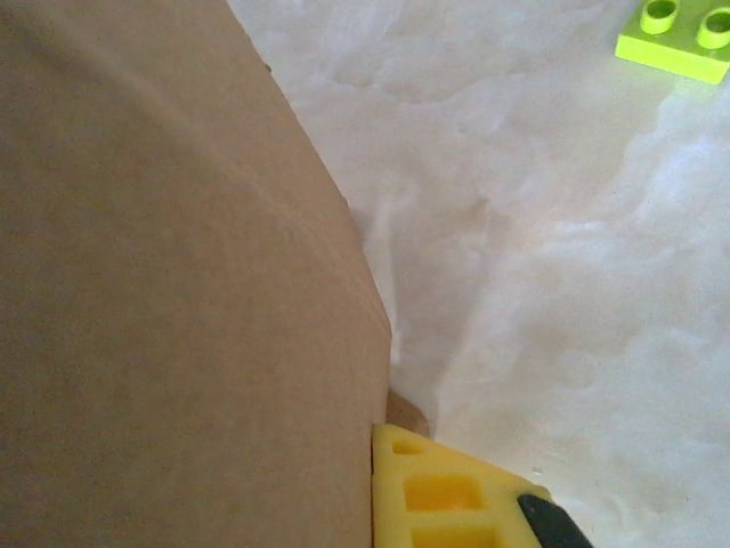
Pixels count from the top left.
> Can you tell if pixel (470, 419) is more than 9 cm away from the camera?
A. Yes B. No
A. Yes
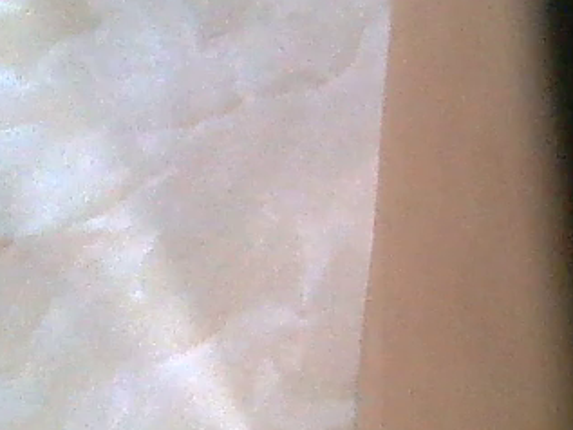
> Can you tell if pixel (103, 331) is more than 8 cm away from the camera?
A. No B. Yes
B. Yes
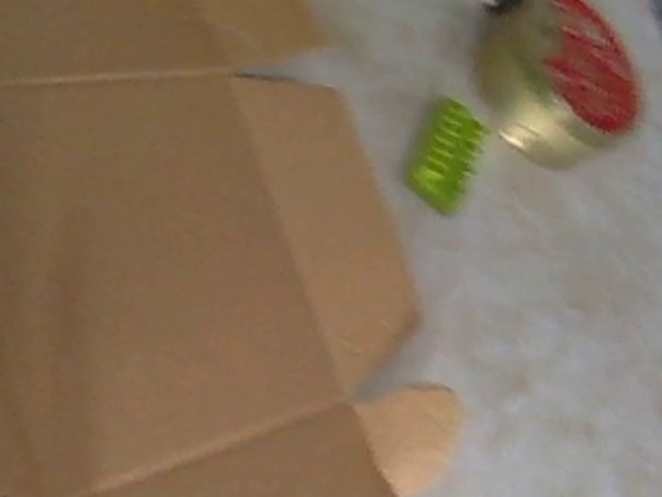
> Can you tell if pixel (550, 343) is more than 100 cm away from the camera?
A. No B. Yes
A. No
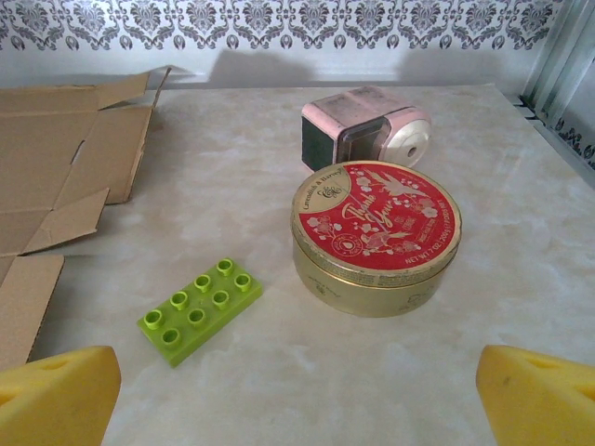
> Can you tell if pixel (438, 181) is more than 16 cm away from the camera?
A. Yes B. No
A. Yes
